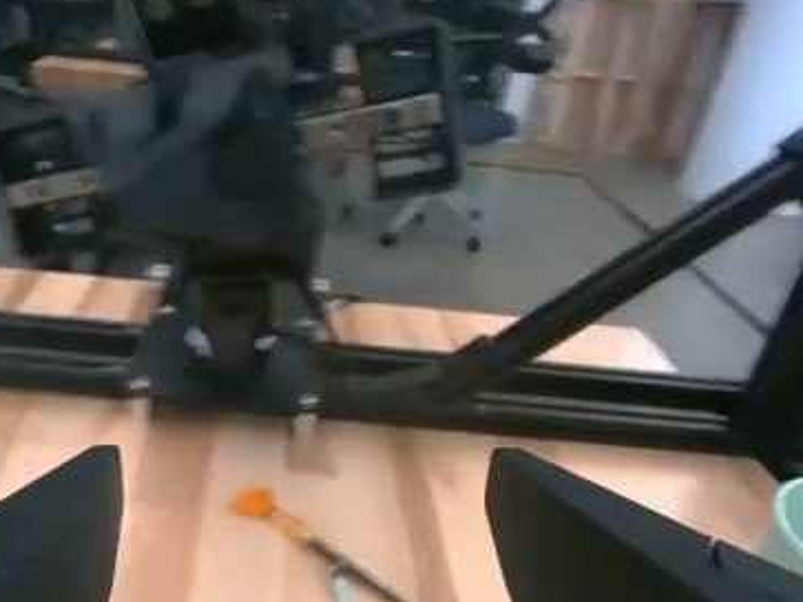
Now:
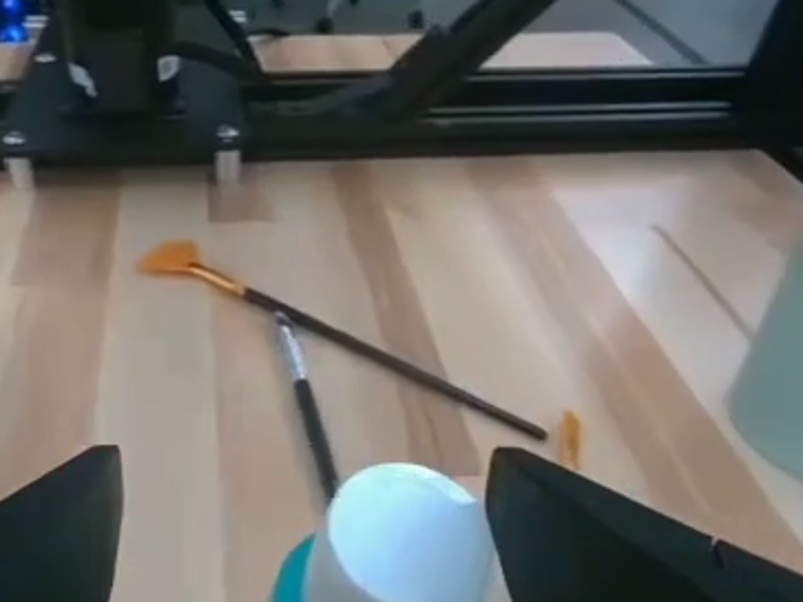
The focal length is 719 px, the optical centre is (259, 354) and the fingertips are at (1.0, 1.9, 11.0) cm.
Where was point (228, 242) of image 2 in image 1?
[300, 491]
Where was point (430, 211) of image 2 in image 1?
[466, 481]
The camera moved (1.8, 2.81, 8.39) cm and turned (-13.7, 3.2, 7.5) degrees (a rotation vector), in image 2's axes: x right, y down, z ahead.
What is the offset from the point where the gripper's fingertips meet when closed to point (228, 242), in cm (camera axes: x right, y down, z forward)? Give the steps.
Match in image 1: (300, 491)
Lens distortion: small
Corrected for the turn = (300, 491) rotated by (13.7, -3.2, -7.5) degrees = (265, 314)
Shift in y = 314 − 242 = 72 px
Pixels from centre = 314 − 354 = -40 px
Depth = (focal length × move down − pixels from centre × move ahead) / shift = (719 × 2.81 − (-40) × 8.39) / 72 = (2020.39 − (-335.6)) / 72 = 2355.99 / 72 = 32.7 cm
Right of the camera = (x − centre x) × depth / focal length = (228 − 259) × 32.7 / 719 = -1.4 cm
Down from the camera = (y − centre y) × depth / focal length = (242 − 354) × 32.7 / 719 = -5.1 cm
From the fingertips = (right, down, depth) − fingertips = (-1.4, -5.1, 32.7) − (1.0, 1.9, 11.0) = (-2.4, -7.0, 21.7) cm
Between the fingers? no
